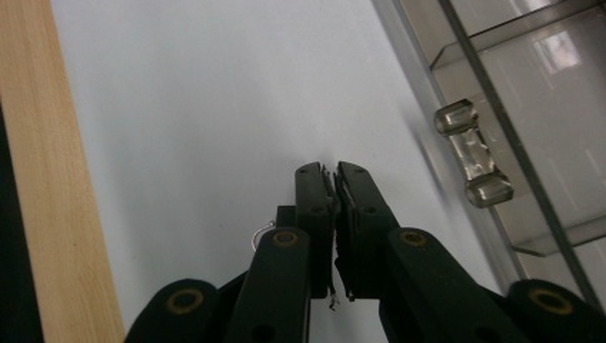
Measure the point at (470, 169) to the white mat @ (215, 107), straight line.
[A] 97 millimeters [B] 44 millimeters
A
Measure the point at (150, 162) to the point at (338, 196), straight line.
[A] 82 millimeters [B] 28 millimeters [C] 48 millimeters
A
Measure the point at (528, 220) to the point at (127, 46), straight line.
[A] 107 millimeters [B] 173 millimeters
B
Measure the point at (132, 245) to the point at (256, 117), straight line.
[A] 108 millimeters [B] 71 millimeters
B
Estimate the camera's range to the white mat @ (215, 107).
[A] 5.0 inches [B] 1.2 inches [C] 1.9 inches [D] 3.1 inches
A
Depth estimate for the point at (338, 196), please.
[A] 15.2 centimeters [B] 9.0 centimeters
B
